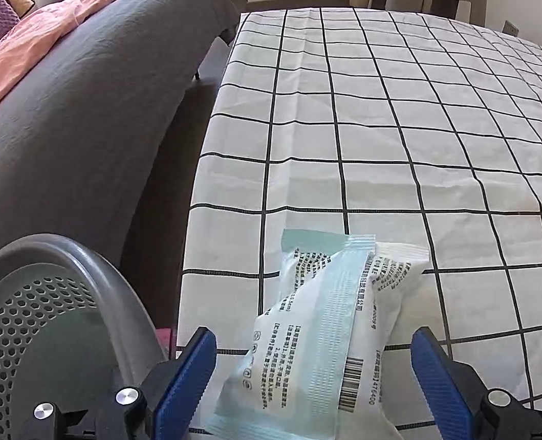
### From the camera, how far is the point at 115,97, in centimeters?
45.7

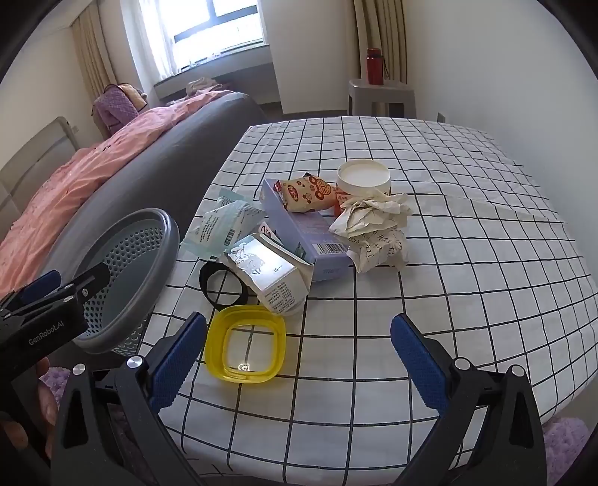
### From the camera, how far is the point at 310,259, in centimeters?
19.6

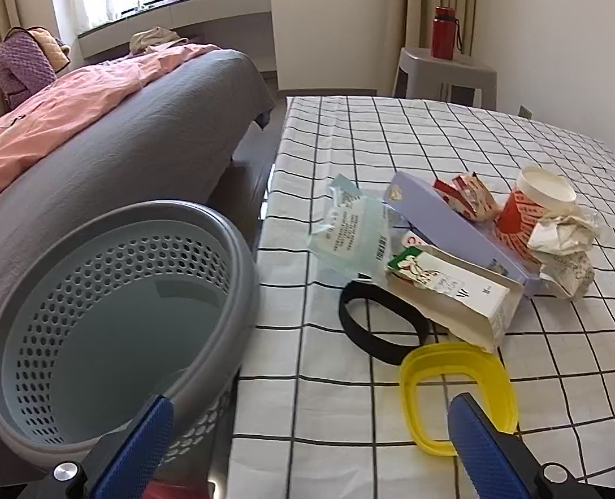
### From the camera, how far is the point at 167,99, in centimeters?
65.6

